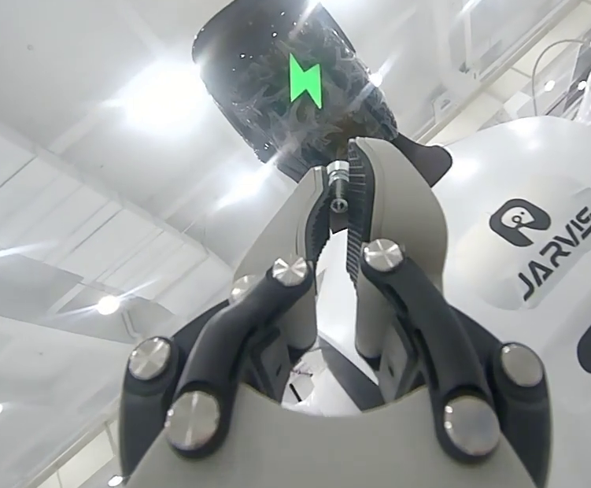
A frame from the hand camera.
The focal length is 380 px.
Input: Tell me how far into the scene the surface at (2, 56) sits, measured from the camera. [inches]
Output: 93.6 in
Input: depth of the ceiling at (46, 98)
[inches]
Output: 105.5 in
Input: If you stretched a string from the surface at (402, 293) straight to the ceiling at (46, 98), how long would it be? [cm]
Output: 336.8 cm
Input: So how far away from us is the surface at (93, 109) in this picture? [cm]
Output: 286.2 cm
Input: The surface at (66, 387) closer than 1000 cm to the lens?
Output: yep
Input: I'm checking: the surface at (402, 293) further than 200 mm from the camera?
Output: nope
